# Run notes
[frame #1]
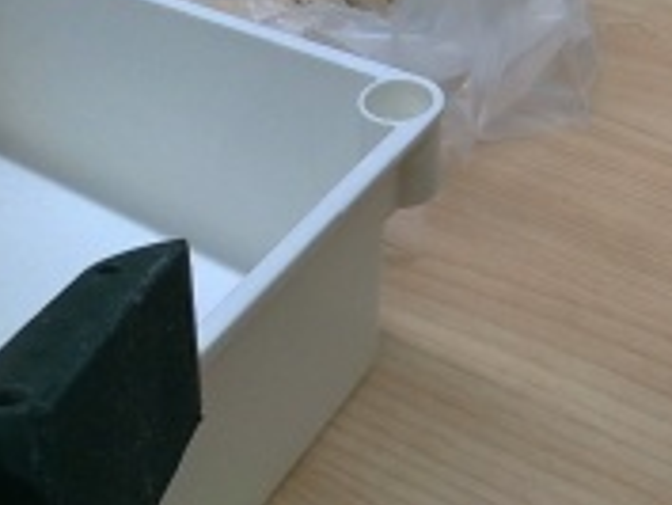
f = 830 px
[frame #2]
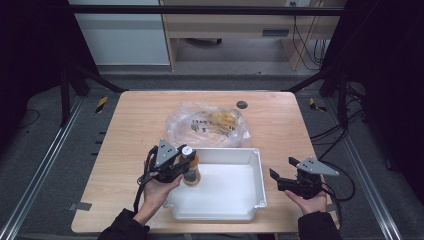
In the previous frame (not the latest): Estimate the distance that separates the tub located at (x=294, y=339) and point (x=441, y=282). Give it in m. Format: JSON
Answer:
{"answer_m": 0.087}
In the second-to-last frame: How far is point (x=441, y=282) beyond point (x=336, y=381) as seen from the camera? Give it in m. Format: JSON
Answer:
{"answer_m": 0.044}
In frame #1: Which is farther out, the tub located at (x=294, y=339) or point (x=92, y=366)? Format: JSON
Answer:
{"answer": "tub located at (x=294, y=339)"}
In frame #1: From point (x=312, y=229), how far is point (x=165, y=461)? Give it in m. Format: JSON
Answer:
{"answer_m": 0.071}
